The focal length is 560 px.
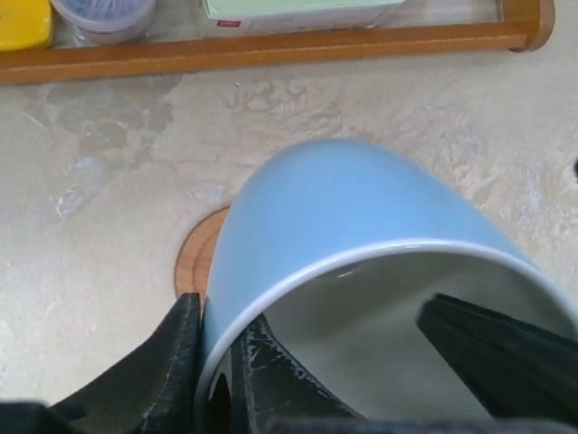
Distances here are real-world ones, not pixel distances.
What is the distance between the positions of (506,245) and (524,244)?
307mm

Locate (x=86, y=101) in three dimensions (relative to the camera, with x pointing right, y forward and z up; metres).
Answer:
(-0.121, 0.321, 0.069)

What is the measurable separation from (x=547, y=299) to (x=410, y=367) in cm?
6.5

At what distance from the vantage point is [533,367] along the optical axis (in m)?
0.092

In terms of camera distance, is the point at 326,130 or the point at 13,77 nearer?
the point at 13,77

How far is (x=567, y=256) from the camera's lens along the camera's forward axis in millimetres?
396

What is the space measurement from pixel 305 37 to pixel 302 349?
0.696 feet

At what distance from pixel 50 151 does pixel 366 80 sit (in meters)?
0.203

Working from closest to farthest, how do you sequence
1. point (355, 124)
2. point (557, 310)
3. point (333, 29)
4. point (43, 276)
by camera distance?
point (557, 310)
point (43, 276)
point (333, 29)
point (355, 124)

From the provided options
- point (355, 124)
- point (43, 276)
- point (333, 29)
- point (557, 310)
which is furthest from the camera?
point (355, 124)

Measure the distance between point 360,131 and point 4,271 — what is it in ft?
0.765

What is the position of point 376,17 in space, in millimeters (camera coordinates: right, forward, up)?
(51, 327, 117)

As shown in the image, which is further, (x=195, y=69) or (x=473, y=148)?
(x=473, y=148)

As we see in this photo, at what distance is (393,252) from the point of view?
0.323 feet

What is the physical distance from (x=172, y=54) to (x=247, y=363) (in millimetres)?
250

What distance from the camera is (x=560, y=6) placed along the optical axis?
15.82 inches

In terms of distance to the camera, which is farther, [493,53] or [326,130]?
[493,53]

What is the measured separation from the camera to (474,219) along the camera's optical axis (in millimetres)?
118

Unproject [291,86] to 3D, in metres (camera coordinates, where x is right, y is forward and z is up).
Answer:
(0.001, 0.352, 0.083)

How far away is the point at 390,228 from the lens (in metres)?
0.104

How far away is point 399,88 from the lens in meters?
0.370

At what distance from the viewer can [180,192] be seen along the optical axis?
333mm

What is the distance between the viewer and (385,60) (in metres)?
0.368
